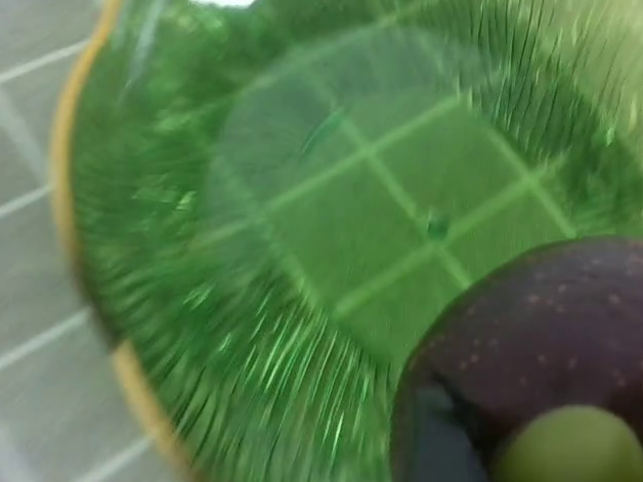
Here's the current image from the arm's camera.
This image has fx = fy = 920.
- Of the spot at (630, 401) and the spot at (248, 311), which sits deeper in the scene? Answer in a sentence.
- Comparing how far the spot at (630, 401) and the spot at (248, 311) are from the camera, the farther is the spot at (248, 311).
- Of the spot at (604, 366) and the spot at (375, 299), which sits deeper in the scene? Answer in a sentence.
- Comparing how far the spot at (604, 366) and the spot at (375, 299) are from the camera, the farther is the spot at (375, 299).
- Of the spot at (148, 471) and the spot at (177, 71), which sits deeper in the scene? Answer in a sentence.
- Comparing how far the spot at (148, 471) and the spot at (177, 71) are from the camera, the farther is the spot at (177, 71).
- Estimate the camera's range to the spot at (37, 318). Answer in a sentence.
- The estimated depth of the spot at (37, 318) from the camera is 26.8 cm.
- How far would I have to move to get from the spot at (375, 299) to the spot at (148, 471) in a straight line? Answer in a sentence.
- The 3D distance between the spot at (375, 299) and the spot at (148, 471) comes to 9.4 cm.
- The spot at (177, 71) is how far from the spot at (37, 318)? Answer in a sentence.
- The distance separating the spot at (37, 318) and the spot at (177, 71) is roughly 9.2 cm.
